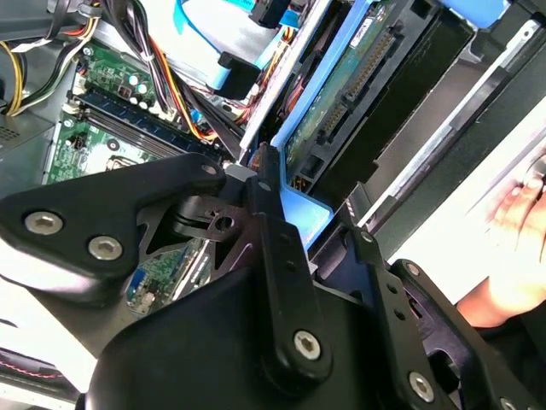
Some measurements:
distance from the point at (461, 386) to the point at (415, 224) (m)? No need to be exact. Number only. 0.11
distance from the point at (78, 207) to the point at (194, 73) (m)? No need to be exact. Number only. 0.27
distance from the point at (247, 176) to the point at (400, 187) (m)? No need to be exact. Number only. 0.10
